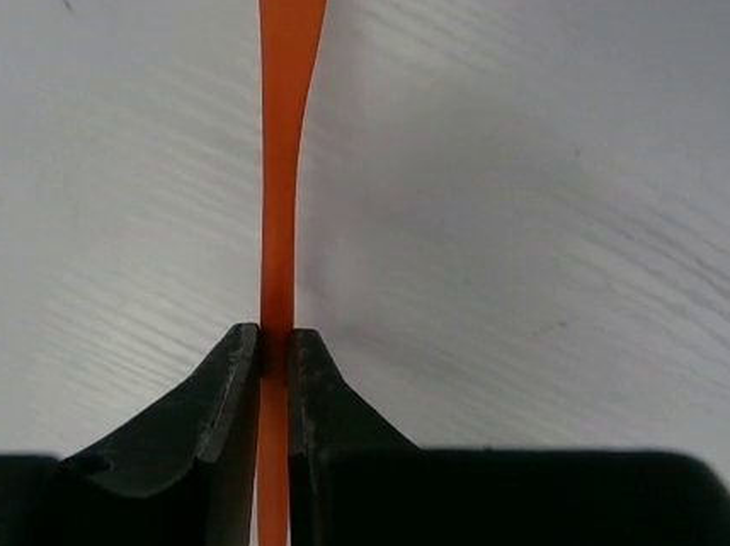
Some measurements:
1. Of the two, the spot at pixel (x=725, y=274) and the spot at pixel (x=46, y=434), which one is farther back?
spot at pixel (x=46, y=434)
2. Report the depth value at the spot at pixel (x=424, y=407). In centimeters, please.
17.8
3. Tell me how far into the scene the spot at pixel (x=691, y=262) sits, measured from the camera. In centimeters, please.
16.4
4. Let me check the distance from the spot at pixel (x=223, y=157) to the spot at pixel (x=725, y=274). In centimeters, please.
12.4
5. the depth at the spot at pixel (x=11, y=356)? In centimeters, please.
18.5
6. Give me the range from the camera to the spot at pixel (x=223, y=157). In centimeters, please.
16.6
